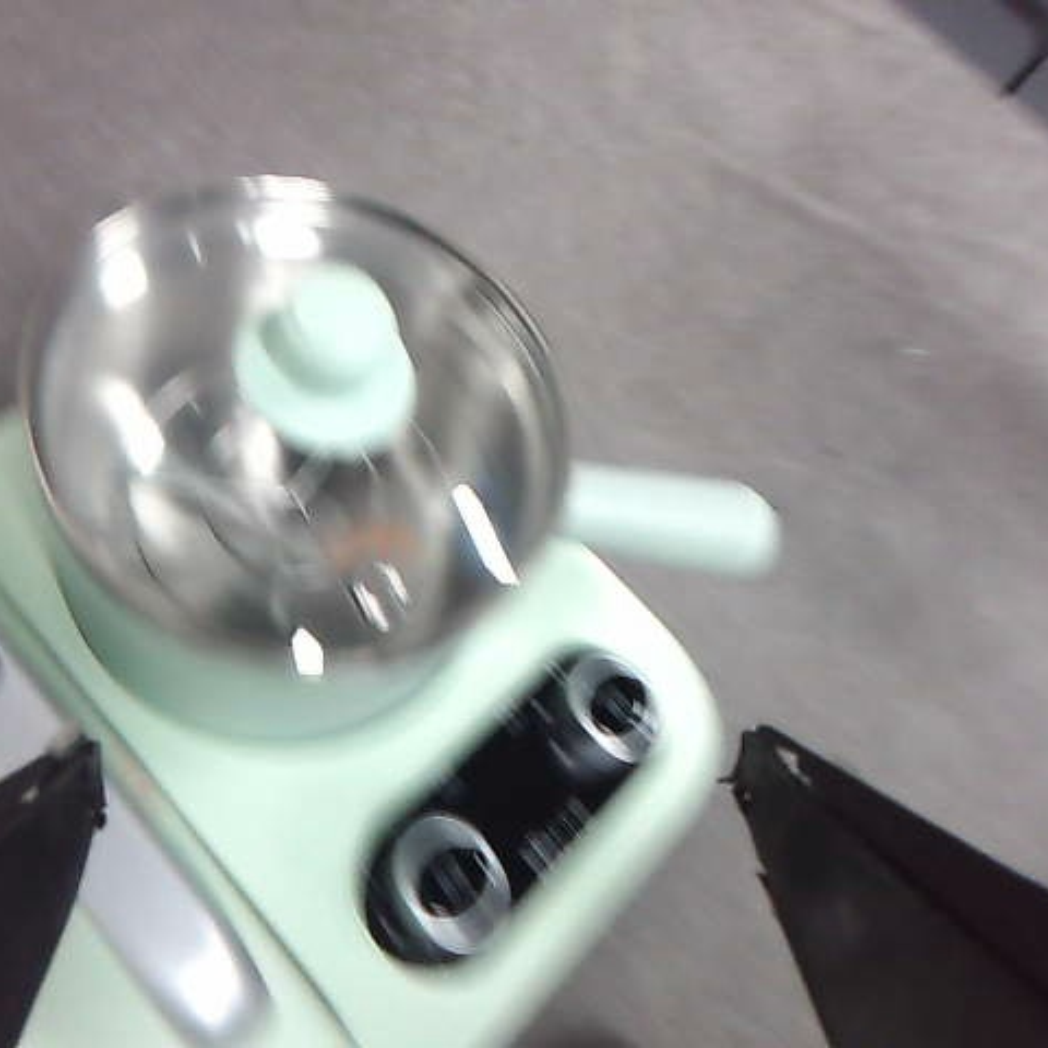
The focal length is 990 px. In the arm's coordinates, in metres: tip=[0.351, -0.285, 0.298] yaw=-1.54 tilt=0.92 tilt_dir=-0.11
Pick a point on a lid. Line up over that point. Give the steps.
Lid: pixel (298, 415)
Where the gripper would land: (306, 973)
Gap right in the picture ≈ -0.016 m
Gap up in the picture ≈ 0.123 m
Picture right, in the arm's axes = (cos(yaw), sin(yaw)) = (cos(-1.54), sin(-1.54)) = (0.031, -1.000)
Picture up, in the arm's axes = (-sin(yaw), cos(yaw)) = (1.000, 0.031)
Move = gap right * picture right + gap up * picture up = -0.016 * (0.031, -1.000) + 0.123 * (1.000, 0.031) = (0.123, 0.020) m
Goal = tip + move = (0.351, -0.285) + (0.123, 0.020) = (0.474, -0.265) m
Distance to move = sqrt(0.123^2 + 0.020^2) = 0.125 m
Lined up before the move (within 0.02 m)? 0.125 >= 0.02, so no
